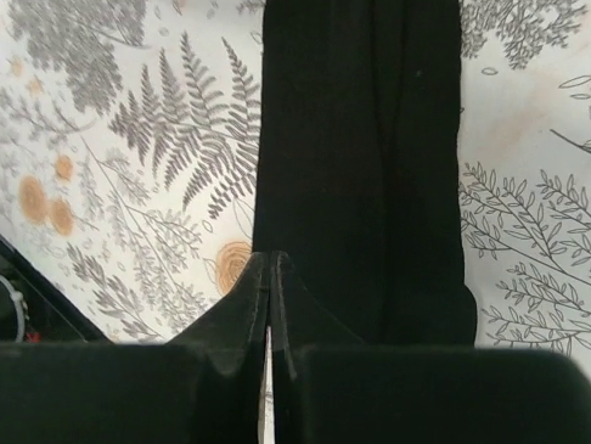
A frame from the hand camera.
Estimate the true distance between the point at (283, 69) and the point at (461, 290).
12.9 cm
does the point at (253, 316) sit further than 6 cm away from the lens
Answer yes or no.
yes
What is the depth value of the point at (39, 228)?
37.7 cm
